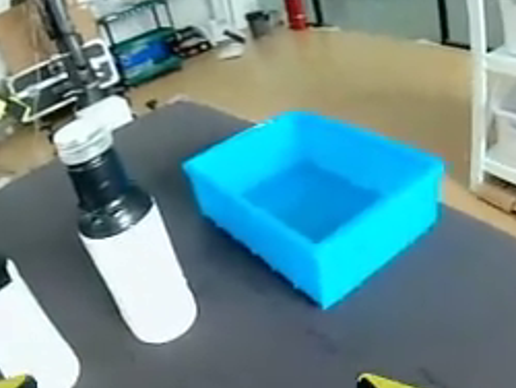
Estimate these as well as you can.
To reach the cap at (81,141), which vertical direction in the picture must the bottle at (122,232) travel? up
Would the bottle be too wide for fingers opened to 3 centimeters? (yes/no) yes
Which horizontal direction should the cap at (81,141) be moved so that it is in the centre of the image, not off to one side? right
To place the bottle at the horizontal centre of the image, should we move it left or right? right
